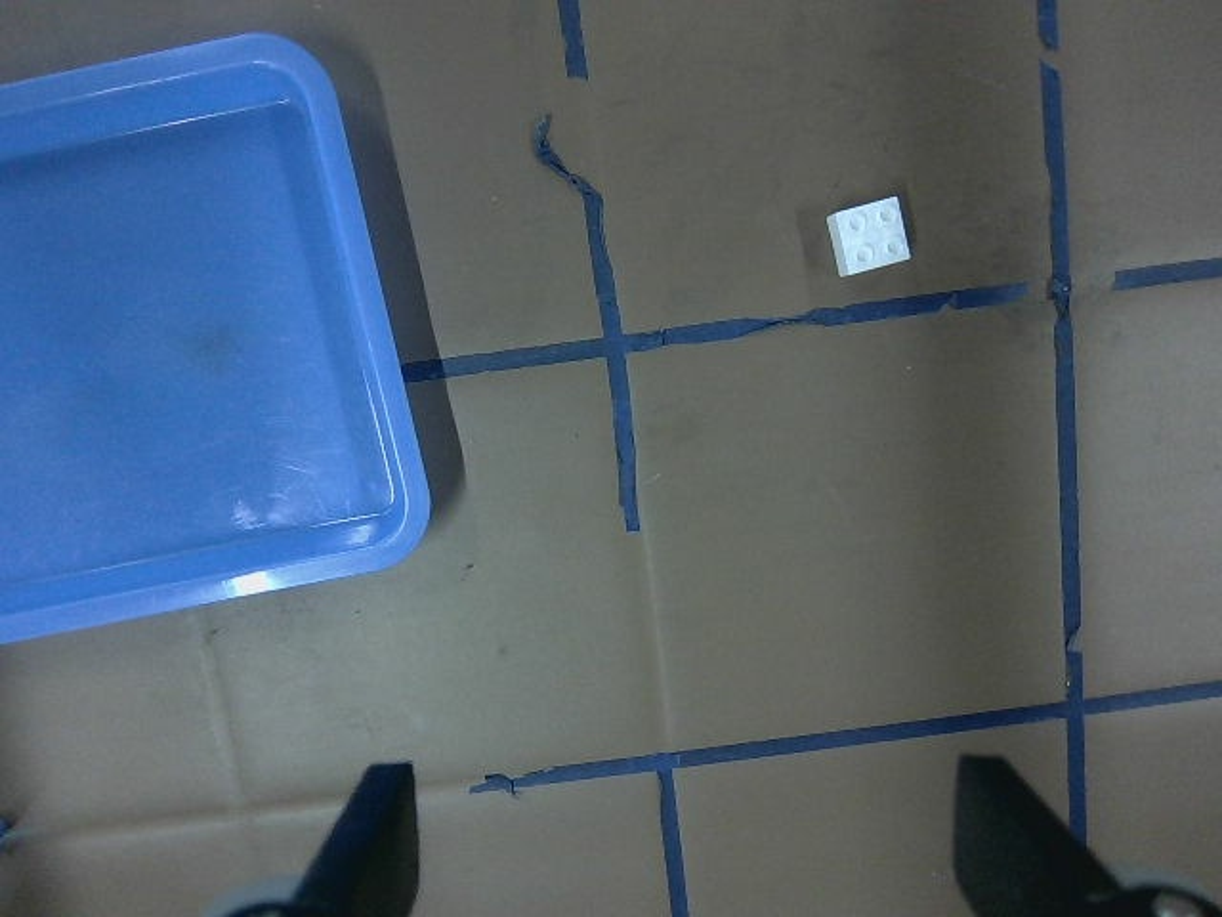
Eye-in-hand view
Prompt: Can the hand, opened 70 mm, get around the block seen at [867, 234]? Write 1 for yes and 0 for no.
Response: 1

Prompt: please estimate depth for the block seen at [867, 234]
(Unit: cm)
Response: 43.9 cm

